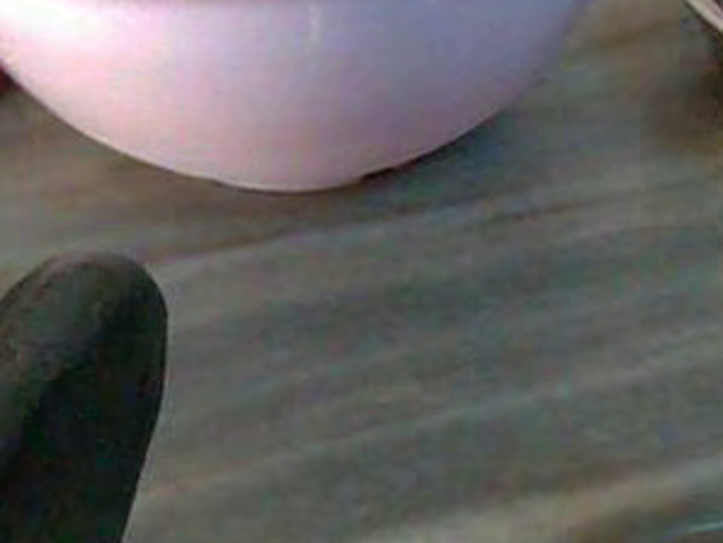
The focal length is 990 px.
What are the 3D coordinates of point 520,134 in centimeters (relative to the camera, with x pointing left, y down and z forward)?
(-3.5, -3.0, 21.4)

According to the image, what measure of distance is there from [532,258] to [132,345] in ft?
0.352

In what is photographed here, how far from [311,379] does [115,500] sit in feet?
0.255

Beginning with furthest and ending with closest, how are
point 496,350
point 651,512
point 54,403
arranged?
point 496,350
point 651,512
point 54,403

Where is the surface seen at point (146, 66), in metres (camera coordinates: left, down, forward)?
(0.033, -0.032, 0.152)

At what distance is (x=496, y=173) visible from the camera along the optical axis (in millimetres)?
204

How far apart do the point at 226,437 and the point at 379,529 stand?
1.20 inches

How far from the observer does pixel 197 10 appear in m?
0.141

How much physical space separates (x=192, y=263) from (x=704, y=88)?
0.404ft

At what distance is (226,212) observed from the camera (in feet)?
0.663

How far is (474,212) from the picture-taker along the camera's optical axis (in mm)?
195

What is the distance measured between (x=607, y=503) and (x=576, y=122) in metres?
0.102

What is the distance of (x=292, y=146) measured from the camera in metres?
0.170

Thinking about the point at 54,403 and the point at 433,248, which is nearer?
the point at 54,403

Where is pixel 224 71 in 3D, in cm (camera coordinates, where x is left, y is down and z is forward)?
(2.1, -3.1, 15.1)

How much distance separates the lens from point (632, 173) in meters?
0.200

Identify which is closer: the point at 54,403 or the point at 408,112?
the point at 54,403

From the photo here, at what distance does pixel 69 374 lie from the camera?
0.076 m

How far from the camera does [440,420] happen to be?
0.155m

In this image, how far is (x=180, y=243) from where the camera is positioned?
196 mm

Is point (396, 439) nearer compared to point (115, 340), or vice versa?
point (115, 340)

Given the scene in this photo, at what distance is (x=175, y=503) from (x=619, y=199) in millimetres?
105

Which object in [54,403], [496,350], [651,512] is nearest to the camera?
[54,403]
